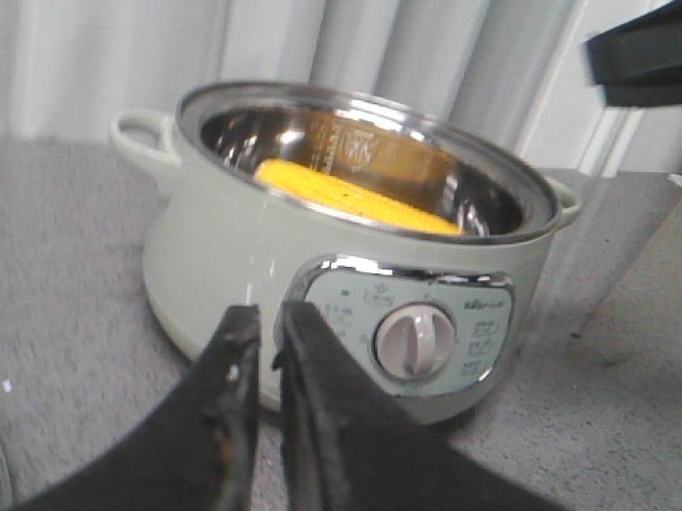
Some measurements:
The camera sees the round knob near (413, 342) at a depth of 31.7 centimeters.
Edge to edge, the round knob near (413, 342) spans 4.0 centimeters.
